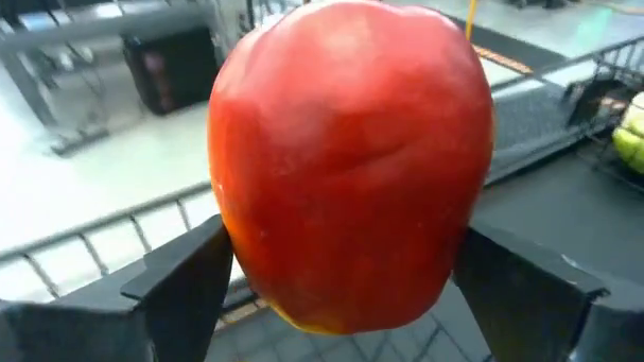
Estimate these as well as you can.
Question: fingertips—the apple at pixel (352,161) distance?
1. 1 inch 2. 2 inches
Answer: 2

